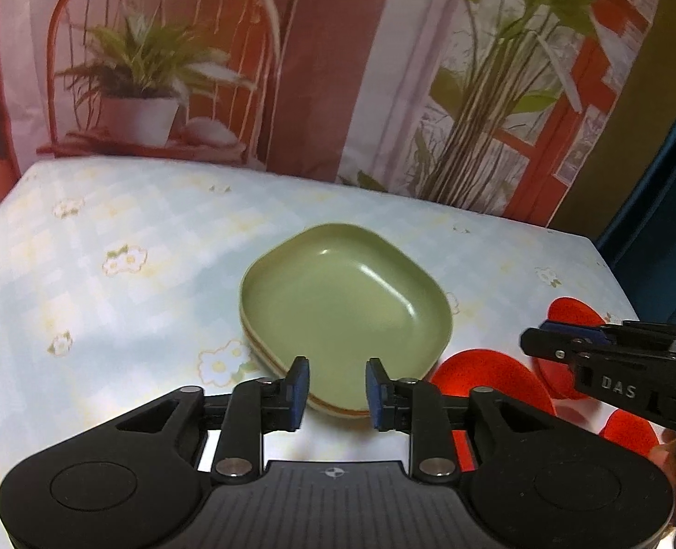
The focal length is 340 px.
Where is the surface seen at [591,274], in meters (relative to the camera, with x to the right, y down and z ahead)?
(0.416, -0.003, 0.456)

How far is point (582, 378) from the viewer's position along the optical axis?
0.146 m

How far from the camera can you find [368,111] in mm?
451

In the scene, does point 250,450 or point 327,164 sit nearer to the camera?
point 250,450

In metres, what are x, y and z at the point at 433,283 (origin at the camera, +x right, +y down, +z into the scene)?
(0.080, 0.008, 0.284)

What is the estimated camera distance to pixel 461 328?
1.048ft

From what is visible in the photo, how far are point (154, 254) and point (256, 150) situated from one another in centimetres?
27.4

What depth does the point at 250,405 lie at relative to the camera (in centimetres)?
8.6

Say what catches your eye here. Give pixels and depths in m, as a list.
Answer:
- glossy green rounded-square plate (342, 313): 0.290 m

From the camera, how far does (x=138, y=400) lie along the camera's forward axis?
8.10 inches

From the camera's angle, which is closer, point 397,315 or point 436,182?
point 397,315

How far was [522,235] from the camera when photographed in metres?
0.477

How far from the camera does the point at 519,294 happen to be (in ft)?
1.230

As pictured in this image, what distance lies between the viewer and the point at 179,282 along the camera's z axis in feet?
0.935

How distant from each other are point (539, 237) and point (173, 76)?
61.6 cm

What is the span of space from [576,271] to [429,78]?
1.193 feet

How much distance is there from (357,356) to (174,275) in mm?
177

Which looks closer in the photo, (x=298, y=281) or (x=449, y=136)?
(x=298, y=281)
